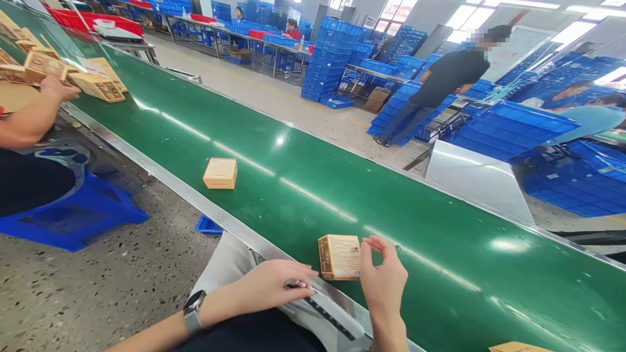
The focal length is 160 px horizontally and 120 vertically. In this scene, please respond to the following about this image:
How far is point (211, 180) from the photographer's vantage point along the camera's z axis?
1.312 ft

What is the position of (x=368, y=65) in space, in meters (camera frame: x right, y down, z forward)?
(0.862, -2.339, 2.682)

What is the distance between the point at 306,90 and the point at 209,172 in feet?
10.195

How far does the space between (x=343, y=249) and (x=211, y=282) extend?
0.381 meters

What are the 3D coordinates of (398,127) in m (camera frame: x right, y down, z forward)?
(1.037, -0.802, 2.134)

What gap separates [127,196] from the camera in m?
0.957

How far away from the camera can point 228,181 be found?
416mm

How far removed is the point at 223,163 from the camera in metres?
0.435

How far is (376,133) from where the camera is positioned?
2.376m

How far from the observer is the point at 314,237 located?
1.352 ft

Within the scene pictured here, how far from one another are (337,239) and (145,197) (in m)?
1.474

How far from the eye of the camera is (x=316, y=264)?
36.6 cm

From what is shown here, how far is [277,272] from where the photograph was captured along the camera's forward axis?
9.15 inches

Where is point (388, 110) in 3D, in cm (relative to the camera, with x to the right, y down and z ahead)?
(95.6, -112.4, 221.7)

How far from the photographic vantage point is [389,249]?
309mm
